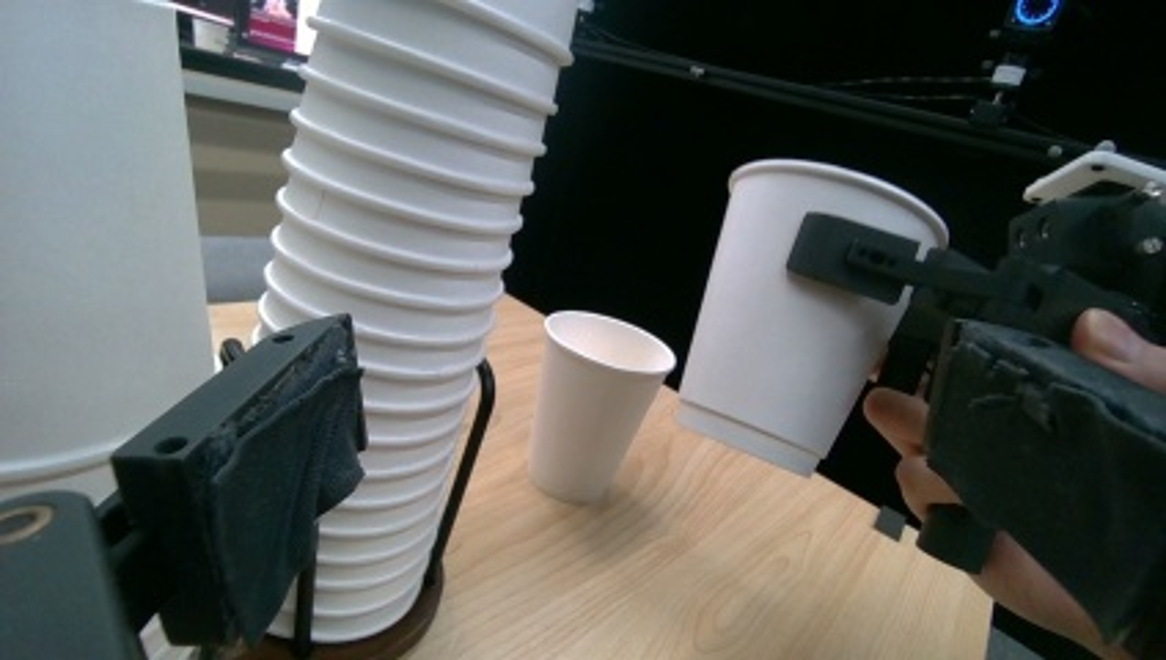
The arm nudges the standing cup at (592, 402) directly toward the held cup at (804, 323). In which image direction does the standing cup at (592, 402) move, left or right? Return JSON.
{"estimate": "right"}
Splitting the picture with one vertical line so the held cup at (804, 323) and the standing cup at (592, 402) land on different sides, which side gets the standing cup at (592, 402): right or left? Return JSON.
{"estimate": "left"}
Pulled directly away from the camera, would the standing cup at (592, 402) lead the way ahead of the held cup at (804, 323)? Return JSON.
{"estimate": "yes"}
